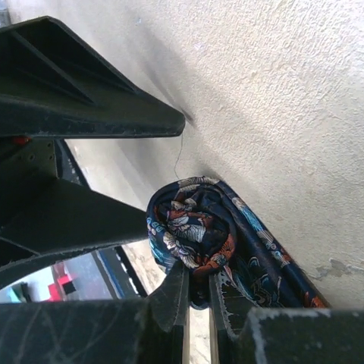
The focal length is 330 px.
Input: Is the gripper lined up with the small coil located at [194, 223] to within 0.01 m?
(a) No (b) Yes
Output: a
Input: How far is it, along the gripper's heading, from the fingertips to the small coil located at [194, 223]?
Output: 0.3 in
